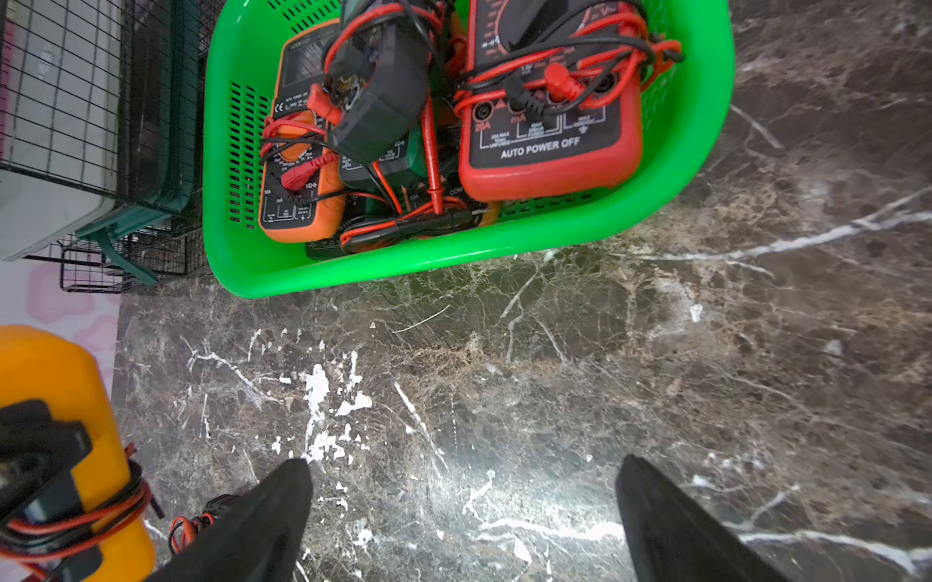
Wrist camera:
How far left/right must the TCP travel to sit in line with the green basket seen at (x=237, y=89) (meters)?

0.217 m left

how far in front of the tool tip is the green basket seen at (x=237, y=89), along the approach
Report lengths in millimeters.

294 mm

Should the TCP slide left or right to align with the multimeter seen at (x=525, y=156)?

Right

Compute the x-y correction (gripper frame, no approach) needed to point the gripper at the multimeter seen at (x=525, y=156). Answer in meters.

0.029 m right; 0.072 m up

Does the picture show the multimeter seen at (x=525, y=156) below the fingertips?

No

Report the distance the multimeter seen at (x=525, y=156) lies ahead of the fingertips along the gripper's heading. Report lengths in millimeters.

104 mm

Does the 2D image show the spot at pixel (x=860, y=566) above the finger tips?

No

